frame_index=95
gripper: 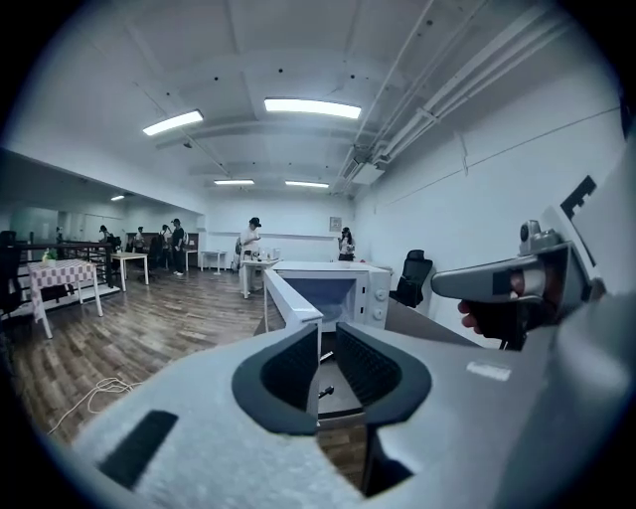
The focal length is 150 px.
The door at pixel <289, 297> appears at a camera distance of twenty-two centimetres.
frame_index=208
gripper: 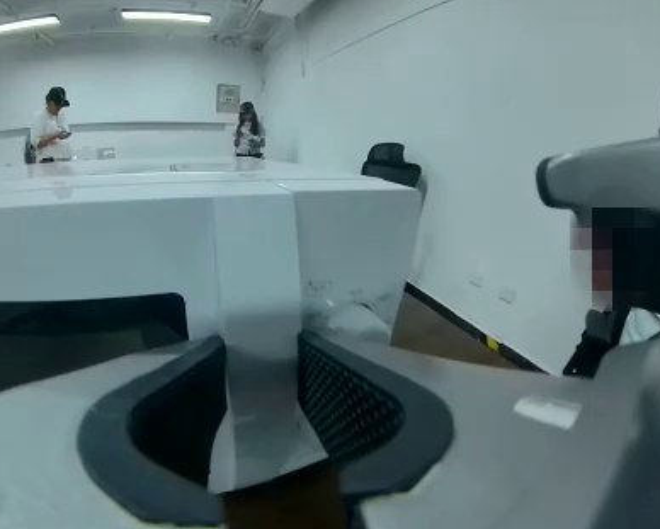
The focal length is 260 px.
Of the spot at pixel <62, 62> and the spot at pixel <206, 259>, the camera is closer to the spot at pixel <206, 259>.
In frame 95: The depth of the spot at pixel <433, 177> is one hundred eighty-three centimetres.
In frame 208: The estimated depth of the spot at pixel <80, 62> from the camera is two hundred two centimetres.
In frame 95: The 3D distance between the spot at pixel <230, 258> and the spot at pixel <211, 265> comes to eighty-four centimetres.
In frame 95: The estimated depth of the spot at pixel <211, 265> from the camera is four hundred ninety-one centimetres.
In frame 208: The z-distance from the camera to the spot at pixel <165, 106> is three hundred twenty-six centimetres.
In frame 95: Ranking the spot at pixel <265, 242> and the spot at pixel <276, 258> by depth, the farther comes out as the spot at pixel <265, 242>.
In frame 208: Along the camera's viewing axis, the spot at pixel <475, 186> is one hundred fifty-eight centimetres out.
